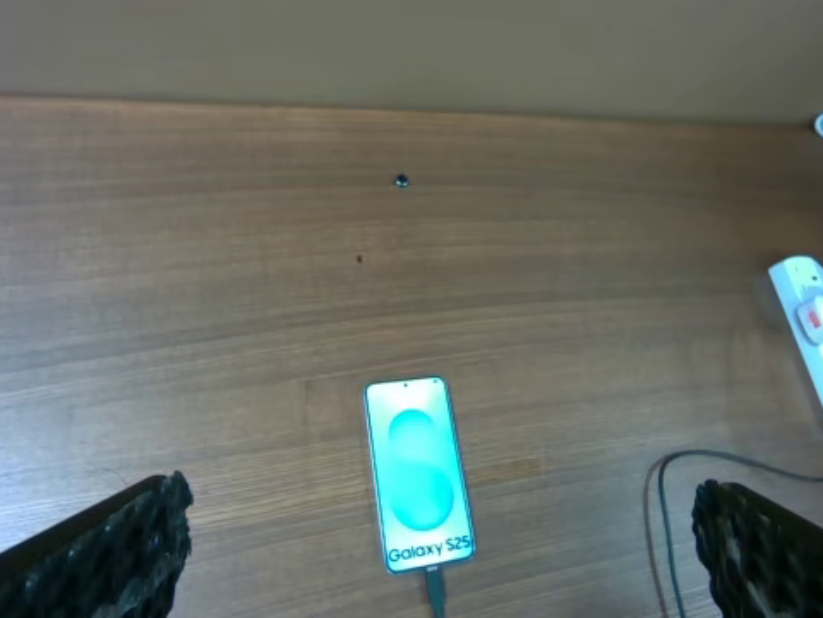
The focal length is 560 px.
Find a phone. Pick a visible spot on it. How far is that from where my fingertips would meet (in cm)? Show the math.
Where the fingertips would meet: pixel (446, 507), depth ≈ 9.5 cm
Phone: pixel (422, 500), depth ≈ 43.2 cm
Ahead = object depth − fingertip depth = 43.2 − 9.5 = 33.7 cm
Right of the fingertips ≈ -2.2 cm
Down from the fingertips ≈ 11.4 cm
Straight-line distance = √(ahead² + right² + down²) = √(33.7² + (-2.2)² + 11.4²) = 35.6 cm
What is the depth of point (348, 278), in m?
0.495
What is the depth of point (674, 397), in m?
0.538
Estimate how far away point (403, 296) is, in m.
0.503
